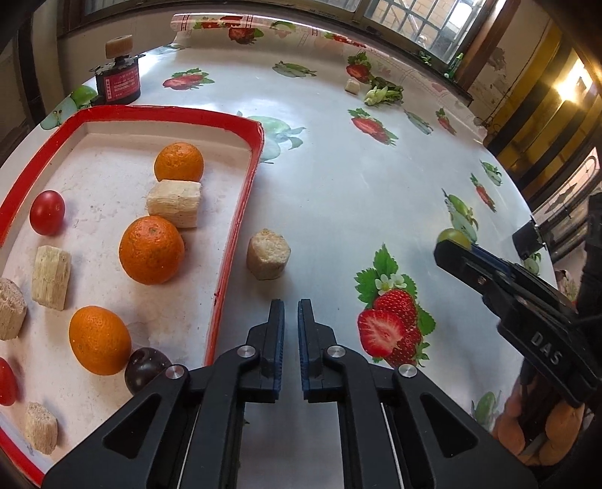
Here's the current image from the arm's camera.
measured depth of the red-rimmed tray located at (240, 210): 14.0 centimeters
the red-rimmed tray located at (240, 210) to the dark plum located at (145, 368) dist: 10.4 centimeters
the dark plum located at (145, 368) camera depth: 7.7 centimeters
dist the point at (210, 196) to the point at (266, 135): 9.4 centimeters
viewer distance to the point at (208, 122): 16.0 centimeters
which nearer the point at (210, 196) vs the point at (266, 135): the point at (210, 196)
